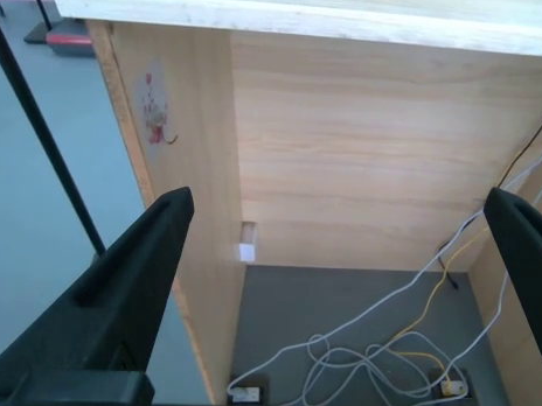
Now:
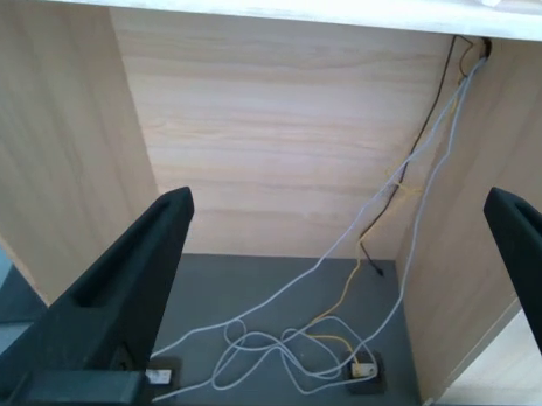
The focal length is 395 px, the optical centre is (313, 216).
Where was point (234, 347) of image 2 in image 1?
[320, 363]
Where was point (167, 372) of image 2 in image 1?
[256, 390]
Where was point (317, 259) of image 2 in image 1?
[393, 272]
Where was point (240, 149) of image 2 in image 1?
[334, 163]
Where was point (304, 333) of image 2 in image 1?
[388, 349]
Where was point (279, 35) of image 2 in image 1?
[401, 49]
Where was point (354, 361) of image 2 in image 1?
[446, 379]
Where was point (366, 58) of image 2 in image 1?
[485, 73]
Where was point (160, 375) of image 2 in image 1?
[249, 393]
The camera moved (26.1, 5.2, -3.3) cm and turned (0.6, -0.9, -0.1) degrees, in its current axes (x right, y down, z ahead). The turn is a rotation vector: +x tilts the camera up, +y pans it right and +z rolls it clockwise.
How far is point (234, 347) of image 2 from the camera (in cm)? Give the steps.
Same point in image 1: (320, 363)
Lens distortion: small
Without the rotation = (320, 363) rotated by (-0.6, 0.9, 0.1) degrees = (326, 368)
Parallax in x = 326 - 234 = 92 px
Pixels from centre = 326 - 313 = 13 px
Depth = (focal length * move right - pixels from centre * move ahead) / parallax = (395 * 26.1 - 13 * (-3.3)) / 92 = (10309.5 - (-42.9)) / 92 = 10352.4 / 92 = 112.5 cm
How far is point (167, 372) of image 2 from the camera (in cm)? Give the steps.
Same point in image 1: (256, 390)
Lens distortion: small
Without the rotation = (256, 390) rotated by (-0.6, 0.9, 0.1) degrees = (262, 394)
Parallax in x = 262 - 167 = 95 px
Pixels from centre = 262 - 313 = -51 px
Depth = (focal length * move right - pixels from centre * move ahead) / parallax = (395 * 26.1 - (-51) * (-3.3)) / 95 = (10309.5 - 168.3) / 95 = 10141.2 / 95 = 106.7 cm
